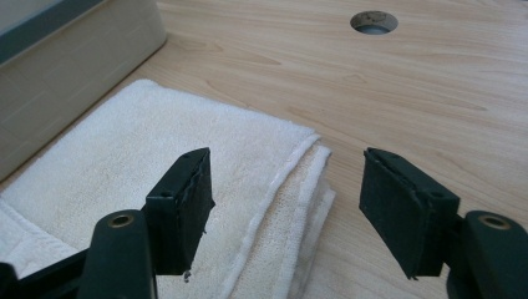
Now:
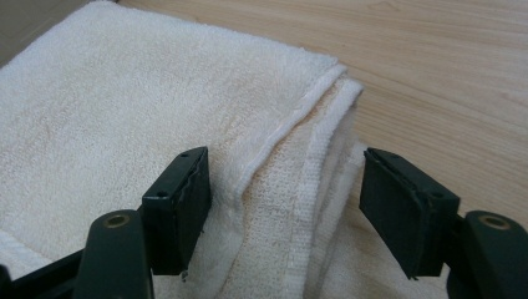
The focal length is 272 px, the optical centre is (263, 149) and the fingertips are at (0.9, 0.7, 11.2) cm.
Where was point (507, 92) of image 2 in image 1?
[442, 152]
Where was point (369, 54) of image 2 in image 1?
[343, 115]
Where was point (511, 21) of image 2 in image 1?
[447, 95]
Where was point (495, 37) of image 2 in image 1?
[435, 108]
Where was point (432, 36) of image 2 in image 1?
[390, 105]
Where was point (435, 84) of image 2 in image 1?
[390, 143]
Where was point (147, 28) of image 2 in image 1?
[180, 105]
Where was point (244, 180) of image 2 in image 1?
[255, 218]
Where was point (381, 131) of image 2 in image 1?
[349, 180]
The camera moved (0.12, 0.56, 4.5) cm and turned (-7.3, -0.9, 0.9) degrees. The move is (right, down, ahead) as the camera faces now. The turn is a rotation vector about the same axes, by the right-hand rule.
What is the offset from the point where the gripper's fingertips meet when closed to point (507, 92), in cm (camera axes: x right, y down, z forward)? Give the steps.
In image 1: (442, 152)
Lens distortion: small
With the camera's turn undone = (442, 152) rotated by (7.3, 0.9, -0.9) degrees = (449, 114)
Parallax in x = 449 - 507 = -58 px
Pixels from centre = 449 - 263 = 186 px
Depth = (focal length * move right - pixels from centre * move ahead) / parallax = (272 * 0.12 - 186 * 4.5) / (-58) = (32.64 - 837) / (-58) = -804.36 / (-58) = 13.9 cm
Right of the camera = (x - centre x) * depth / focal length = (507 - 263) * 13.9 / 272 = 12.5 cm
Down from the camera = (y - centre y) * depth / focal length = (92 - 149) * 13.9 / 272 = -2.9 cm
Offset = (right, down, depth) - fingertips = (12.5, -2.9, 13.9) - (0.9, 0.7, 11.2) = (11.6, -3.6, 2.7) cm
Between the fingers? no
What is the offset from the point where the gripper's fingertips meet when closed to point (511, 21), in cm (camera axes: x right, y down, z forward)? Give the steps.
In image 1: (447, 95)
Lens distortion: small
With the camera's turn undone = (447, 95) rotated by (7.3, 0.9, -0.9) degrees = (459, 54)
Parallax in x = 459 - 511 = -52 px
Pixels from centre = 459 - 263 = 196 px
Depth = (focal length * move right - pixels from centre * move ahead) / parallax = (272 * 0.12 - 196 * 4.5) / (-52) = (32.64 - 882) / (-52) = -849.36 / (-52) = 16.3 cm
Right of the camera = (x - centre x) * depth / focal length = (511 - 263) * 16.3 / 272 = 14.9 cm
Down from the camera = (y - centre y) * depth / focal length = (21 - 149) * 16.3 / 272 = -7.7 cm
Offset = (right, down, depth) - fingertips = (14.9, -7.7, 16.3) - (0.9, 0.7, 11.2) = (14.0, -8.4, 5.1) cm
Between the fingers? no
